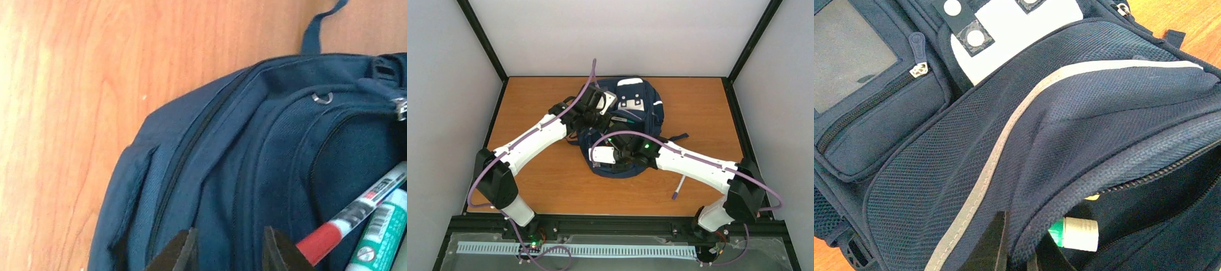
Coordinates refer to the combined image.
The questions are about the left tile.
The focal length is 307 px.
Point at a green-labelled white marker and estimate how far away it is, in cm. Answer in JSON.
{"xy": [379, 247], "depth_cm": 17.2}
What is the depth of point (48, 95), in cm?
20.5
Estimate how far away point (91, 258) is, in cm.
17.0
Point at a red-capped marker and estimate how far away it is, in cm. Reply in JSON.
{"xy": [351, 220], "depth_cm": 16.1}
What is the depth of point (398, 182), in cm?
19.4
